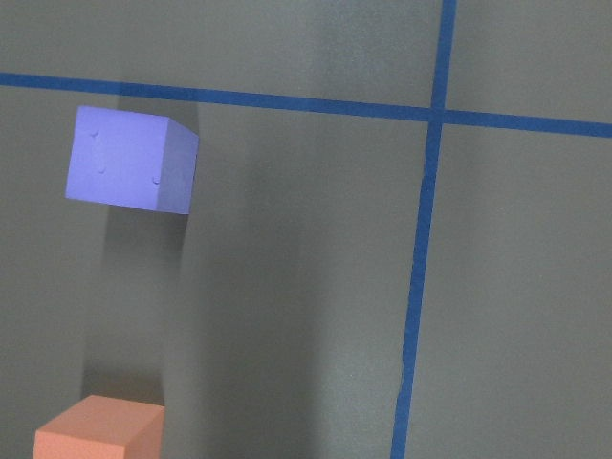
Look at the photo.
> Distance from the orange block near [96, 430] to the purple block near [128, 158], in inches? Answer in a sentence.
The Euclidean distance from the purple block near [128, 158] to the orange block near [96, 430] measures 6.9 in.
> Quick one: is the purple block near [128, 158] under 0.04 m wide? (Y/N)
N
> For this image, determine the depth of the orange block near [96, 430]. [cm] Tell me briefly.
The depth of the orange block near [96, 430] is 28.3 cm.
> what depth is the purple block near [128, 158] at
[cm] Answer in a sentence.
Looking through the camera, the purple block near [128, 158] is about 27.6 cm away.
